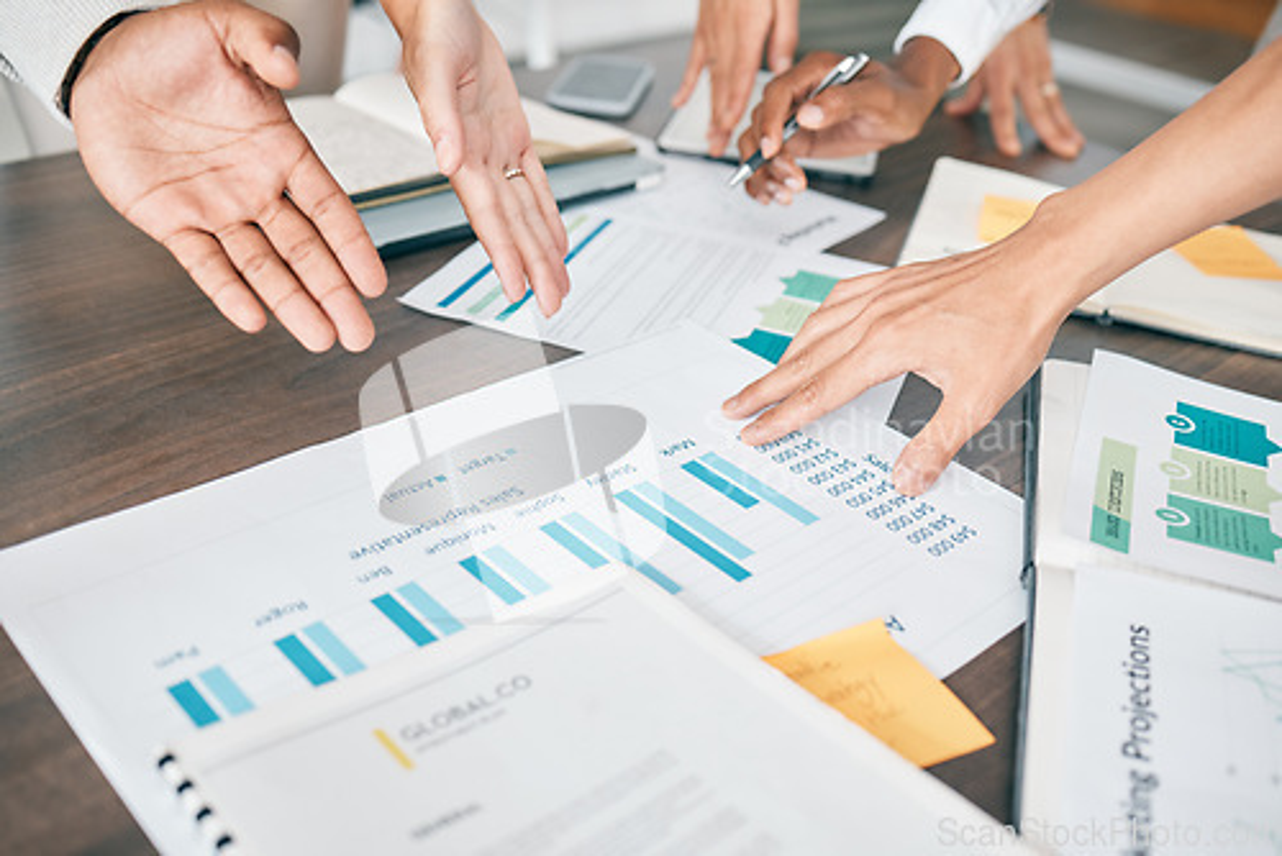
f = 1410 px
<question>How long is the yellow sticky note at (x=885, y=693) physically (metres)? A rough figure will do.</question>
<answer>Approximately 0.08 meters</answer>
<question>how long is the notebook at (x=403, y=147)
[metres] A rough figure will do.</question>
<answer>Approximately 0.20 meters</answer>
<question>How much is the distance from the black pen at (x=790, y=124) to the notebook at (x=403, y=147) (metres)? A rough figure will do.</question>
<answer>Approximately 0.23 meters</answer>
